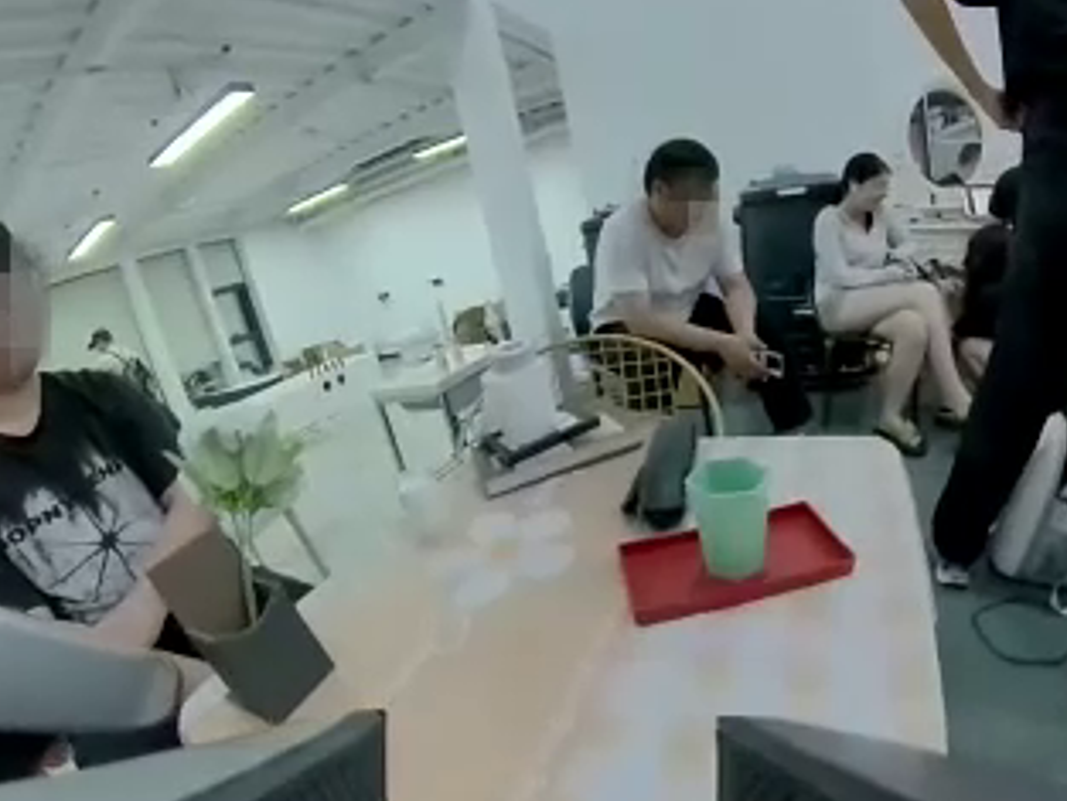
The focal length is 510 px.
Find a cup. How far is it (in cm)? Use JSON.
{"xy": [731, 499], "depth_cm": 39.3}
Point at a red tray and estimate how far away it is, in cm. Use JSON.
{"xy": [663, 567], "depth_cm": 46.6}
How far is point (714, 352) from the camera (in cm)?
155.5
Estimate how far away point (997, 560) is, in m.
1.10
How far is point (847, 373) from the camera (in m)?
2.35
